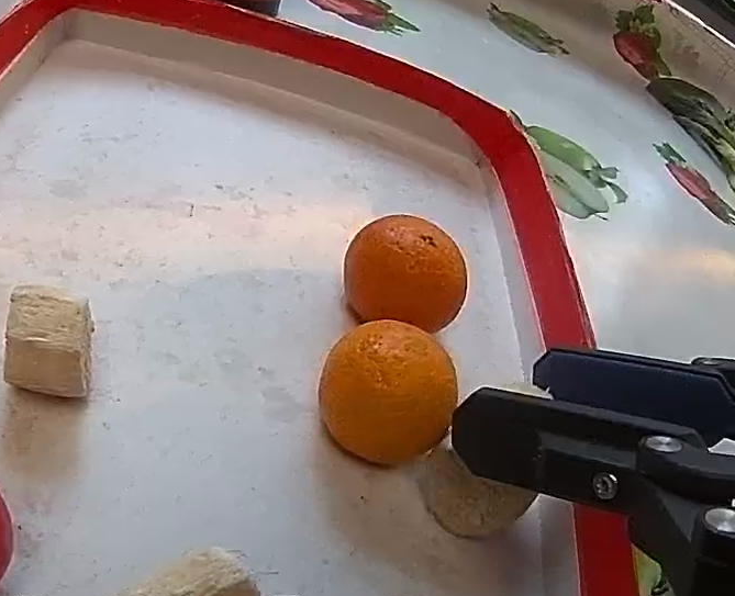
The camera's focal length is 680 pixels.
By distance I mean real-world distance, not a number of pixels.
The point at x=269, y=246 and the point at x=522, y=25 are 46 centimeters apart.
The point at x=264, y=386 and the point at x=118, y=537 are 6 centimeters apart.
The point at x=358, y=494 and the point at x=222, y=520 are 4 centimeters apart.
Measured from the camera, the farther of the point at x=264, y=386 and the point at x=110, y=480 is the point at x=264, y=386.
